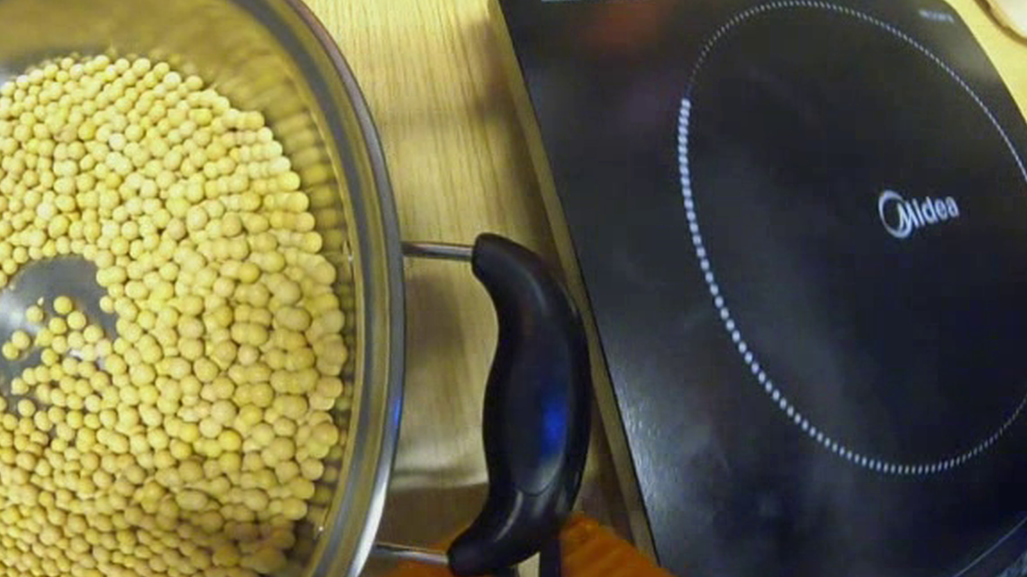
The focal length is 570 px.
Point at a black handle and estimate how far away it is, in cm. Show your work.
Location: (540, 370)
Endpoints: (485, 406), (592, 414)
Size in the image = sqrt((592 - 485)^2 + (414 - 406)^2) = 107 px
Actual size ≈ 2.2 cm
Depth = focal length * actual size / size in the image = 570 * 2.2 / 107 = 11.7 cm
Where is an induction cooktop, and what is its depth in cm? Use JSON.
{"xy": [818, 245], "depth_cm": 14.9}
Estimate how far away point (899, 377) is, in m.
0.139
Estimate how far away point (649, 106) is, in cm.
15.7
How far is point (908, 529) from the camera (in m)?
0.123
